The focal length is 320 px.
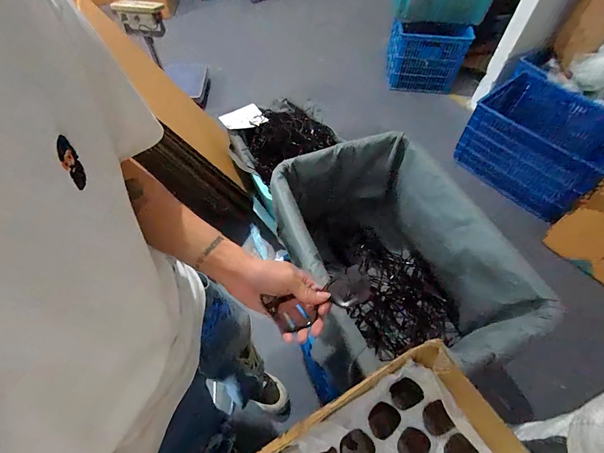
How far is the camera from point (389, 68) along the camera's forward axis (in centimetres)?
229.4

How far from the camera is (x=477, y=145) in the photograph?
1715 mm

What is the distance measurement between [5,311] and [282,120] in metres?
1.324

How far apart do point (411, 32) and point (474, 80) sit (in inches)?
20.41

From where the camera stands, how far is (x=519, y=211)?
1.636m

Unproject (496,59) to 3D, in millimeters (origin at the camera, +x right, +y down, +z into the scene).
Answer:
(1418, -1218, 2296)

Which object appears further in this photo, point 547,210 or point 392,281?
point 547,210

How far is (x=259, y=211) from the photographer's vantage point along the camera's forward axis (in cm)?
148.2

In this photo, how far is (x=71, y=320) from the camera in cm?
23.2

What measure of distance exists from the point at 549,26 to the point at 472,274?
211.2 cm

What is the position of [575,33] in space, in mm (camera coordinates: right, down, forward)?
(1624, -1147, 1870)

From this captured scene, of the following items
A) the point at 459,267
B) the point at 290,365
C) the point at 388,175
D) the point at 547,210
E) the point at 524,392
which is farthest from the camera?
the point at 547,210

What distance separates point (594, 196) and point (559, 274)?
389 millimetres

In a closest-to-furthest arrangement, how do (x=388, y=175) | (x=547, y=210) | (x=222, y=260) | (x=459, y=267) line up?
(x=222, y=260), (x=459, y=267), (x=388, y=175), (x=547, y=210)

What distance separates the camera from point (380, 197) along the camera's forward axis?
104.6cm

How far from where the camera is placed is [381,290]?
98.3cm

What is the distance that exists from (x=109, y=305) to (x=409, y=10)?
247.1cm

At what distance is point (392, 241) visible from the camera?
1033 millimetres

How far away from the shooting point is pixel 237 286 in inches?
15.90

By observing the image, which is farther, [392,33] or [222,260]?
[392,33]

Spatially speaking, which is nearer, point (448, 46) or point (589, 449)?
point (589, 449)

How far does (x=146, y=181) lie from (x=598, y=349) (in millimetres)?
804

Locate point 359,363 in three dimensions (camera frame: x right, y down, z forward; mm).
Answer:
(110, 261, 601)
